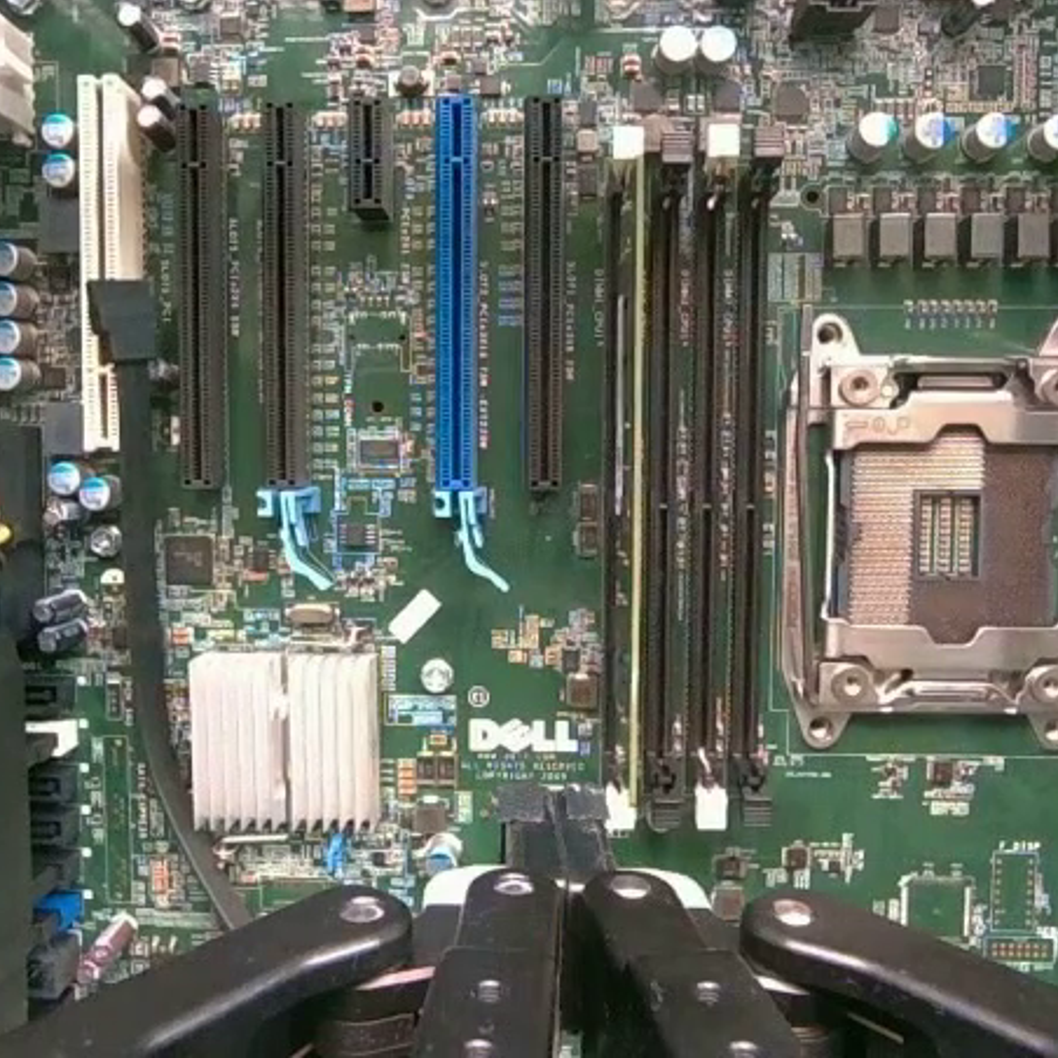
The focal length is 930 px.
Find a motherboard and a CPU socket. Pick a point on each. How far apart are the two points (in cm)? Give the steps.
Motherboard: at (478, 239), depth ~ 22.2 cm
CPU socket: at (946, 579), depth ~ 21.9 cm
Offset across the image ~ 13.8 cm
Depth offset = 22.2 - 21.9 = 0.3 cm
Total distance = sqrt(offset across the image**2 + depth offset**2) = sqrt(13.8**2 + 0.3**2) = 13.8 cm
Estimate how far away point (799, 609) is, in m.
0.221
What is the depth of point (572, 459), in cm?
22.4
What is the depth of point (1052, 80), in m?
0.214
